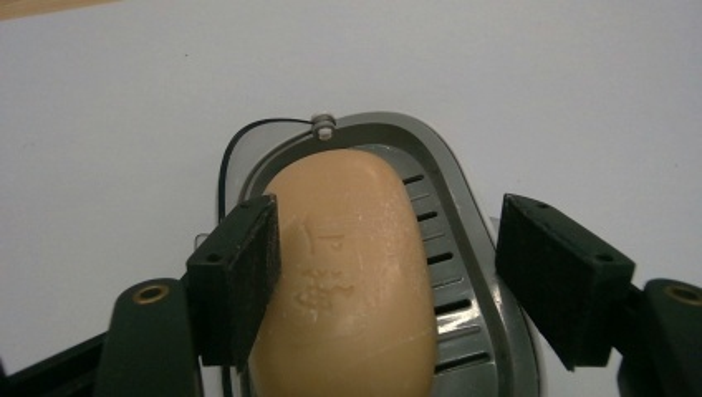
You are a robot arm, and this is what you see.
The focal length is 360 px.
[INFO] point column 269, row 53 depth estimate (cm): 23.6
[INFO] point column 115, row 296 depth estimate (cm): 15.5
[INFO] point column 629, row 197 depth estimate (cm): 18.1
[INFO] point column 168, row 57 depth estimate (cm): 23.4
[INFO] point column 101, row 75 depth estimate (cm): 22.5
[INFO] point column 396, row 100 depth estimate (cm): 21.5
